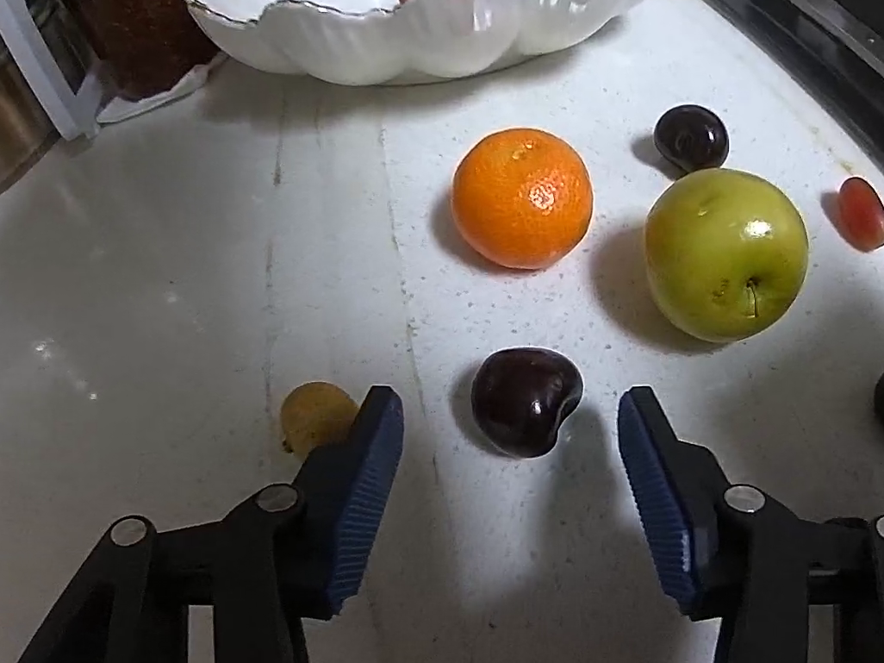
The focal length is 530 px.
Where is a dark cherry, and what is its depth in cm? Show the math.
Position in the image: (526, 402)
Opposite edges: (494, 446), (550, 349)
Size in pixels = √((550 - 494)² + (446 - 349)²) = 112 px
Physical size ≈ 2.8 cm
Depth = focal length · physical size / size in pixels = 530 · 2.8 / 112 = 13.2 cm
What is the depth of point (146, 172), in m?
0.23
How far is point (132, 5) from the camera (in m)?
0.22
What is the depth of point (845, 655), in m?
0.05
